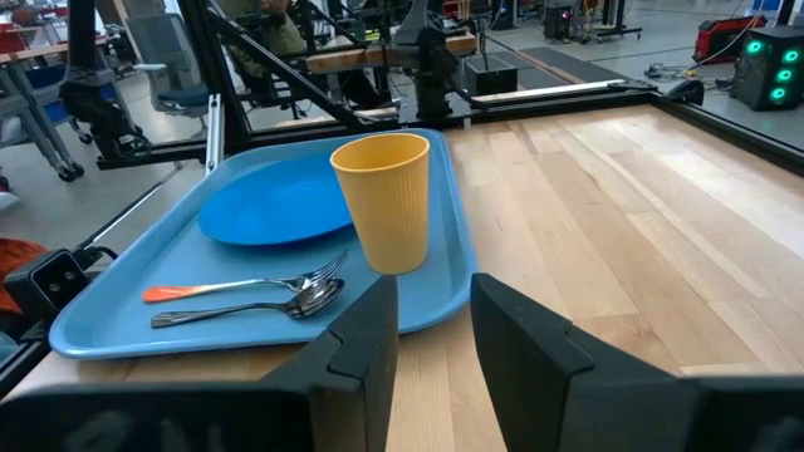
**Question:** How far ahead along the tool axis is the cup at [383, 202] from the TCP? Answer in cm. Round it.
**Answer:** 21

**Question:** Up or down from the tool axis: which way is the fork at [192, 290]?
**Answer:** down

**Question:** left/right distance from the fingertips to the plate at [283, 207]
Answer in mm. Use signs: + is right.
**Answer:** -159

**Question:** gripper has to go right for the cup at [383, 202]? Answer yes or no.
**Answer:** no

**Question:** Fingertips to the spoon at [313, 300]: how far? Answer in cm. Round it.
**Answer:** 23

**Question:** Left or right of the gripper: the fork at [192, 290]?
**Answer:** left

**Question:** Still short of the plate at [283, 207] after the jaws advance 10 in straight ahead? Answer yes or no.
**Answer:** yes

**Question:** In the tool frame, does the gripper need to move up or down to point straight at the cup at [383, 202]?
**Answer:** down

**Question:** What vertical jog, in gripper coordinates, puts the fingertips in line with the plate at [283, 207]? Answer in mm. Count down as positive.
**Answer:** 103

